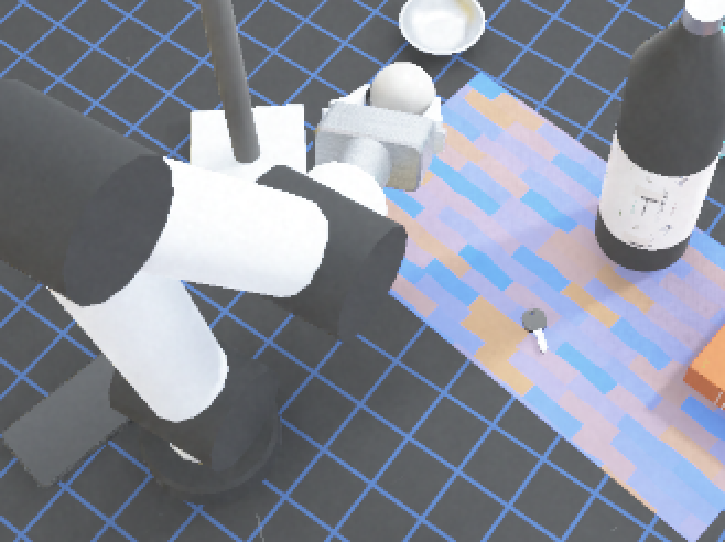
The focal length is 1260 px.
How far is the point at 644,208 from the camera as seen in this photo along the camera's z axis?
3.480 feet

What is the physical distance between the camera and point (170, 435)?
0.966 metres

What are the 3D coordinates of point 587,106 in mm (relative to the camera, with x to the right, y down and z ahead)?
(223, -163, 1243)

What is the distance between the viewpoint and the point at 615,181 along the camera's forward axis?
106.7 centimetres

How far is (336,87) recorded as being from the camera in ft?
4.162

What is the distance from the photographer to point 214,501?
1046mm

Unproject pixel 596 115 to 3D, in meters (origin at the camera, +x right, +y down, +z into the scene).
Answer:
(0.230, -0.153, 1.238)

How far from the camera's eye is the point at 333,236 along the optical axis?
2.753 ft

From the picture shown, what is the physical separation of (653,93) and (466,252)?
0.277m

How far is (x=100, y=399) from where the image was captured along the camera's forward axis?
1.100 meters

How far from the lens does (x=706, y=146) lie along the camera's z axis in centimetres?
98.2

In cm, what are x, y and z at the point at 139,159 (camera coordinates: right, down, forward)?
(-11.4, -5.7, 65.2)

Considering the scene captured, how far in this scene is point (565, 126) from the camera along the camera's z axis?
123.3 cm
